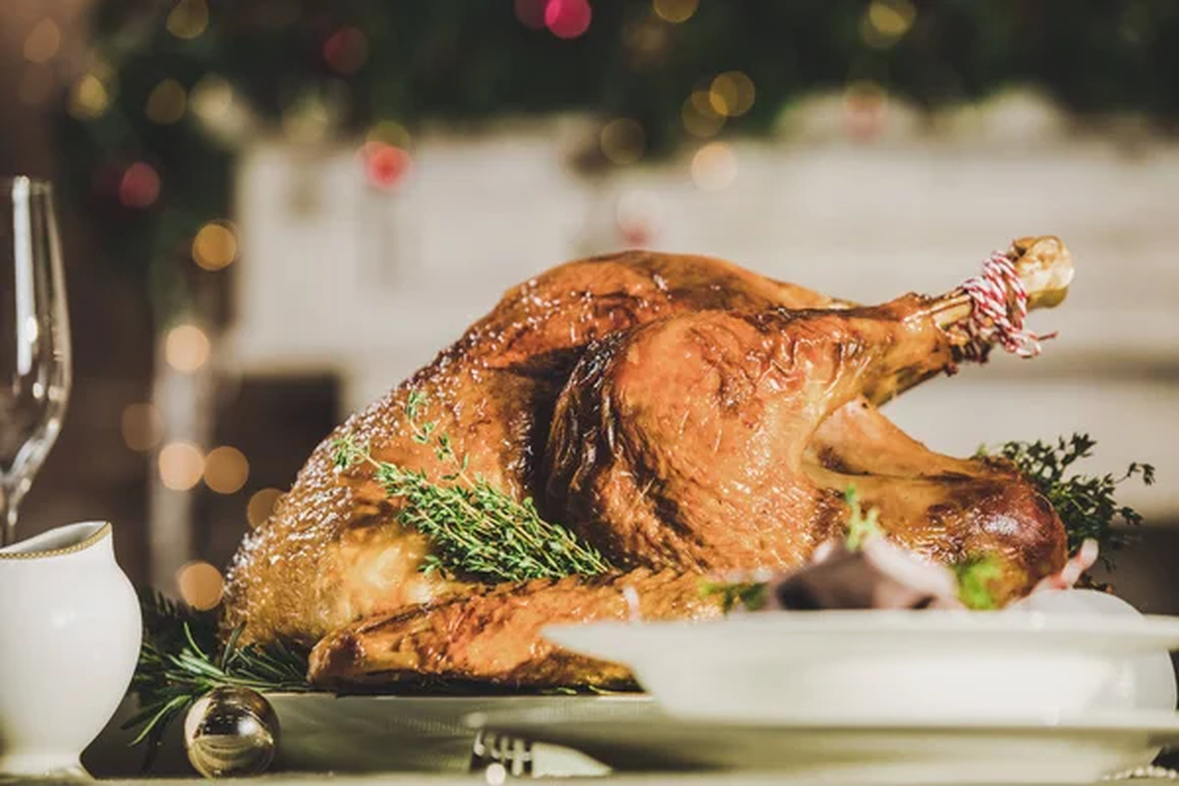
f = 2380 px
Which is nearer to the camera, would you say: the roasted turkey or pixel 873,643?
pixel 873,643
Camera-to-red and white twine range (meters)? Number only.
1.08
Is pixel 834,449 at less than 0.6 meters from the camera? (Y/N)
N
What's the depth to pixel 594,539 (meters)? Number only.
1.07
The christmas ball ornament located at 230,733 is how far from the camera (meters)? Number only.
0.95
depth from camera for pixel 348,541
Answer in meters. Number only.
1.10
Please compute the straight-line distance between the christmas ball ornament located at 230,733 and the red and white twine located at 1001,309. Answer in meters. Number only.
0.39
